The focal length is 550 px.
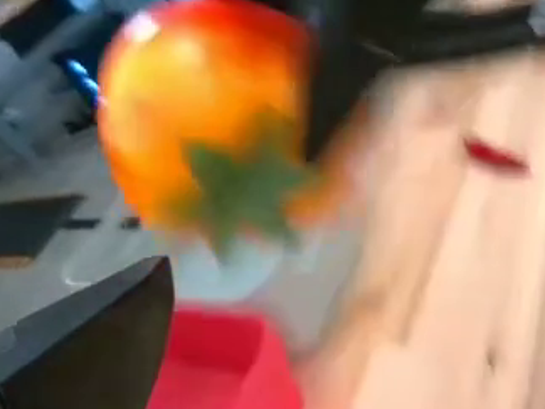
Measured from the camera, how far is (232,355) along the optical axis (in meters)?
0.366

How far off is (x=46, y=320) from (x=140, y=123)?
0.230ft

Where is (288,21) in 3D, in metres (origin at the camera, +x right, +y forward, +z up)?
(0.005, 0.146, 0.049)

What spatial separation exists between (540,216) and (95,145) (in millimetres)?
3364

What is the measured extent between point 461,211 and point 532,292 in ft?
0.291

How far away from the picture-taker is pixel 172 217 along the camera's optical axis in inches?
5.78

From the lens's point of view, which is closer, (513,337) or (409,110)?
(513,337)

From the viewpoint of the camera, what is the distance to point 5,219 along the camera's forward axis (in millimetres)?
3193

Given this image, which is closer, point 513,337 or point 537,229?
point 513,337

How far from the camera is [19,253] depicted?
9.089 ft

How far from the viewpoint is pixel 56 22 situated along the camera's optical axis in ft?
12.215

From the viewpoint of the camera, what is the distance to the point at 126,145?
0.143 metres

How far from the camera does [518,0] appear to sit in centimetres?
52.3

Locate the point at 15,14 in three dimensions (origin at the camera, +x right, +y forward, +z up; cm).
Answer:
(-159.8, 350.5, 119.3)

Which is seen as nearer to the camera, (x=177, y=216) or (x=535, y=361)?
(x=177, y=216)

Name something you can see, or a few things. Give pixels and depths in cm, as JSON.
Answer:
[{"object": "green stalk", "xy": [232, 192], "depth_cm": 14.3}]

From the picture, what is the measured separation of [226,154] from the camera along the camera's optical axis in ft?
0.457

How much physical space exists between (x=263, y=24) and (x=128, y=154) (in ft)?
0.158
